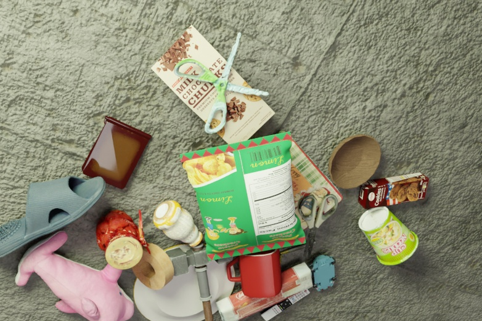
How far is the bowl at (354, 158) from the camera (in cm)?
114.1
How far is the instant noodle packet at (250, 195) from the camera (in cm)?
105.3
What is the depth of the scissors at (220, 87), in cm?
92.5
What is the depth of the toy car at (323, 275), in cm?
129.6
